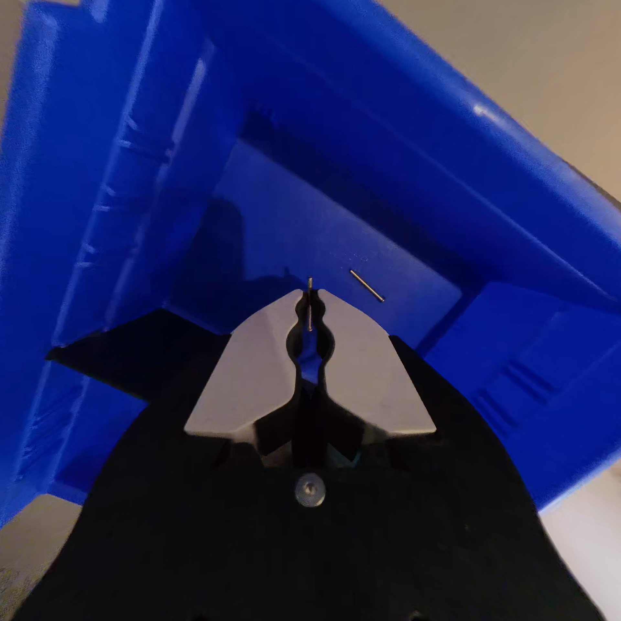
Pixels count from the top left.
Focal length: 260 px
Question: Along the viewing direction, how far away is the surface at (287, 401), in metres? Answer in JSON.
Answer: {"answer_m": 0.071}

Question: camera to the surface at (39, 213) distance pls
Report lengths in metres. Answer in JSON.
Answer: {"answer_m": 0.075}

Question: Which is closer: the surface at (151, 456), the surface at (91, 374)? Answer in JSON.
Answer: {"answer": "surface at (151, 456)"}

